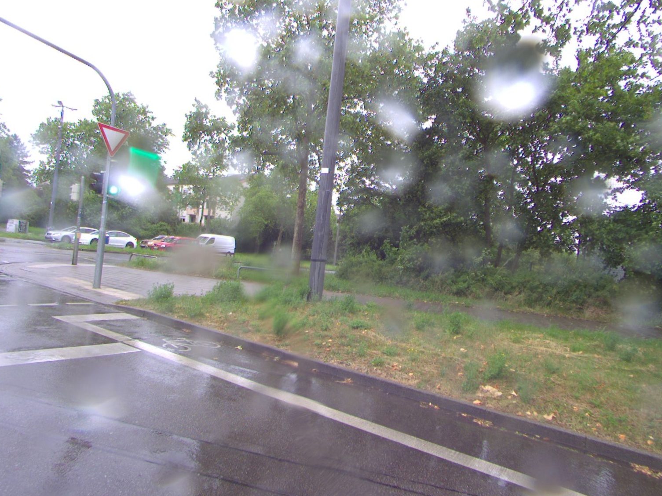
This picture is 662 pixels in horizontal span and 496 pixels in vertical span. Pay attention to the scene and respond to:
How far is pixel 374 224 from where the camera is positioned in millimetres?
29604

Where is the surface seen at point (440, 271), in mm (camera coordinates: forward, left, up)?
(18691, -4730, -992)

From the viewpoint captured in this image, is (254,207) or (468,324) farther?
(254,207)

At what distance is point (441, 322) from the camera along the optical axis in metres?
8.65

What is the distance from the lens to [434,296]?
14.3 metres

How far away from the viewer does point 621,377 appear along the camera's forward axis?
592 cm

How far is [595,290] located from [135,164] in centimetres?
3900

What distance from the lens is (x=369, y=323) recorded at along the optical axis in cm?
799

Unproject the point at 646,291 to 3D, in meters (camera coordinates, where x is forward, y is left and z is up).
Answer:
(13.39, -9.86, -1.30)

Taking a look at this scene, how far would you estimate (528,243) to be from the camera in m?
17.2

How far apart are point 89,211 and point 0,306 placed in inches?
2232

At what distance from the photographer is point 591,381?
5616 millimetres

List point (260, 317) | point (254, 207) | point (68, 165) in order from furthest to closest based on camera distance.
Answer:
point (254, 207), point (68, 165), point (260, 317)

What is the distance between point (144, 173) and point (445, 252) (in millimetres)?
37814

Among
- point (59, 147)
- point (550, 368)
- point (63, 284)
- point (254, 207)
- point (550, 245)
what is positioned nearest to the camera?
point (550, 368)

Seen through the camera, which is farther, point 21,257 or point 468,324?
point 21,257

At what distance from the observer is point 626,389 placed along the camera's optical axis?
219 inches

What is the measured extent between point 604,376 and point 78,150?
45.8 meters

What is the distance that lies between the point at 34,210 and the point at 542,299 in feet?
257

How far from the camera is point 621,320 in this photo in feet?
40.6

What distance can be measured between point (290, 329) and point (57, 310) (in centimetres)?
424

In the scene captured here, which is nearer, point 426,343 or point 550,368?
point 550,368

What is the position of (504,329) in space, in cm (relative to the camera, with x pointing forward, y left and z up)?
(860, -348, -158)
